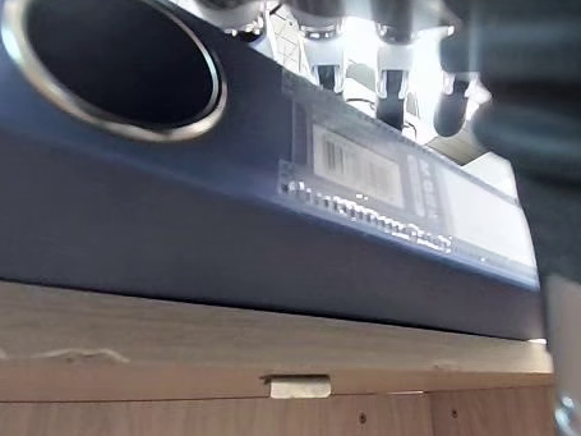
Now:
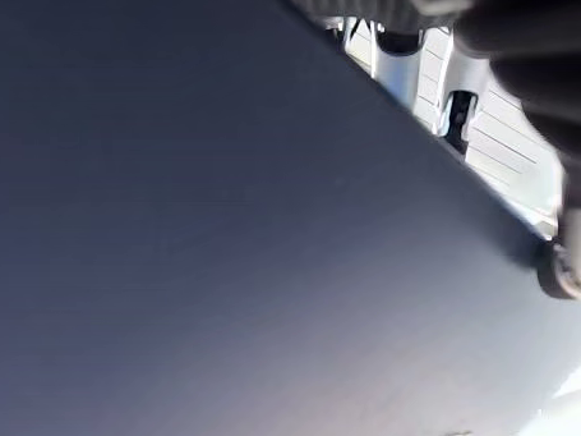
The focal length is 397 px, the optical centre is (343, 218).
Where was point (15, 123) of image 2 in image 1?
out of view
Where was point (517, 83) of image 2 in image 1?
on the gripper
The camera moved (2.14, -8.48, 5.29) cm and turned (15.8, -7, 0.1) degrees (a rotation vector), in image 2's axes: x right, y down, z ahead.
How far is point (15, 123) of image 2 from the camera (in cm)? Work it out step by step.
In image 1: out of view, so can't triangulate
Depth ≈ 5.7 cm
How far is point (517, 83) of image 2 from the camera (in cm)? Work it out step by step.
In image 1: it moves with the camera, so can't triangulate
Depth ≈ 6.7 cm
